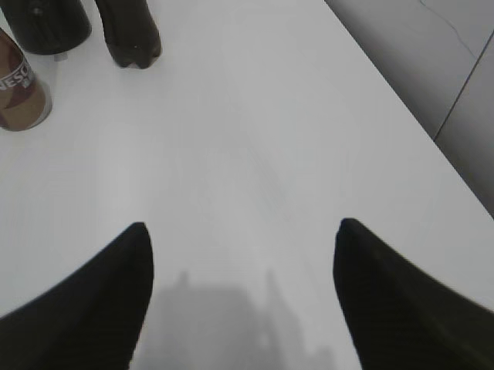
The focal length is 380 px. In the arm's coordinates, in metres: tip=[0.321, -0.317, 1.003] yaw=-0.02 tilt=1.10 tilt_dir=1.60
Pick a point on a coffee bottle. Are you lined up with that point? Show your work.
Coffee bottle: at (19, 85)
Spot straight below the gripper: (263, 363)
Gap right in the image ≈ -0.196 m
Gap up in the image ≈ 0.207 m
Image right, in the arm's axes = (cos(yaw), sin(yaw)) = (cos(-0.02), sin(-0.02)) = (1.000, -0.020)
Image up, in the arm's axes = (-sin(yaw), cos(yaw)) = (0.020, 1.000)
Move = gap right * image right + gap up * image up = -0.196 * (1.000, -0.020) + 0.207 * (0.020, 1.000) = (-0.192, 0.211) m
Target = tip + move = (0.321, -0.317) + (-0.192, 0.211) = (0.129, -0.106) m
Distance to move = sqrt((-0.192)^2 + 0.211^2) = 0.285 m
Lined up (within 0.02 m)? 0.285 >= 0.02, so no
